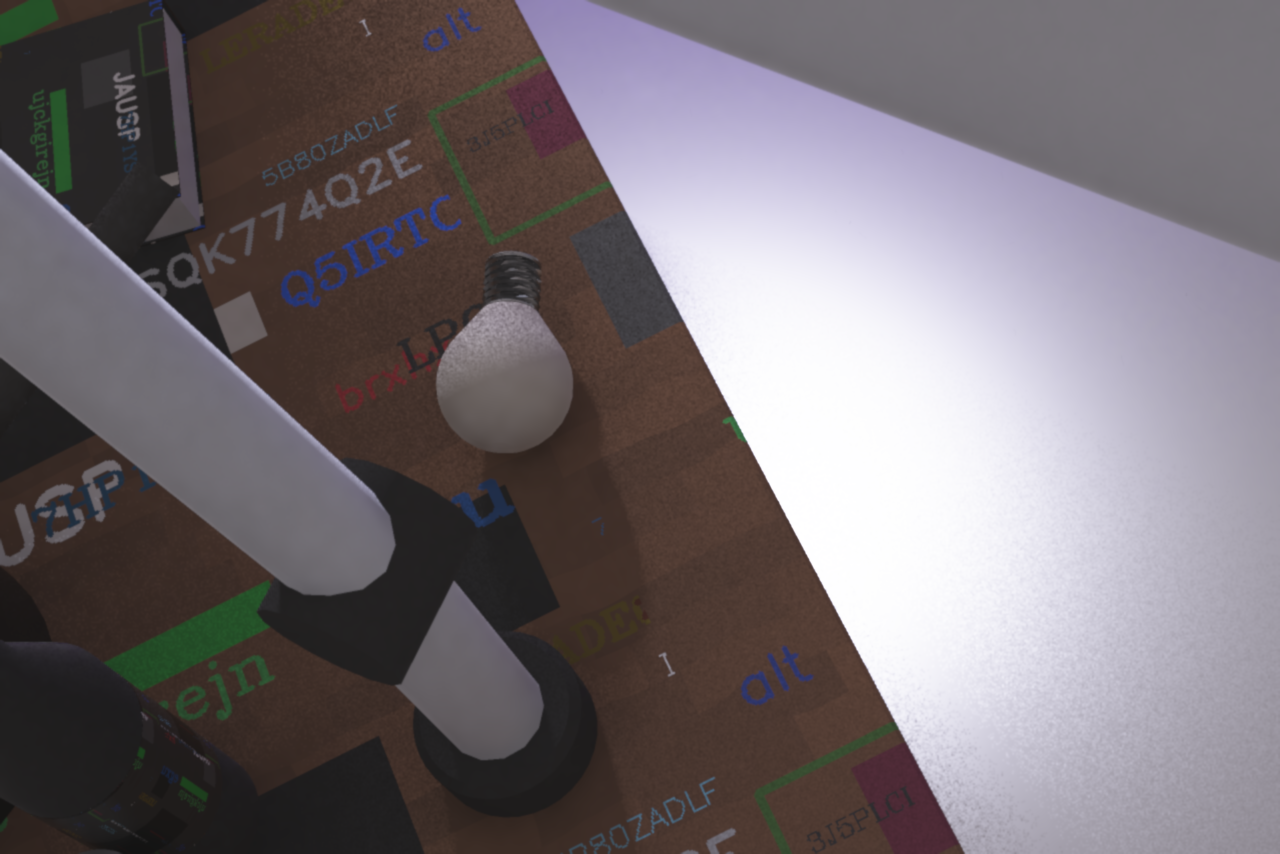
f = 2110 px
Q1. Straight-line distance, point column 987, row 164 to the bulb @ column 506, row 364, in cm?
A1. 122 cm

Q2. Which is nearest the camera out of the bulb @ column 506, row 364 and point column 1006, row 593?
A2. the bulb @ column 506, row 364

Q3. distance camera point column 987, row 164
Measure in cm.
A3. 201 cm

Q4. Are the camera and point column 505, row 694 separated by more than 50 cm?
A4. yes

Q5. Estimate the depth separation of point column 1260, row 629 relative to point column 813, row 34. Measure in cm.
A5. 150 cm

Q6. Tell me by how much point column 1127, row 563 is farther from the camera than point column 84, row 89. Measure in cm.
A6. 78 cm

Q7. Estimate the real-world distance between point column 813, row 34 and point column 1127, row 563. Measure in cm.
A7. 161 cm

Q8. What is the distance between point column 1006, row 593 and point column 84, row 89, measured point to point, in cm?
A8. 103 cm

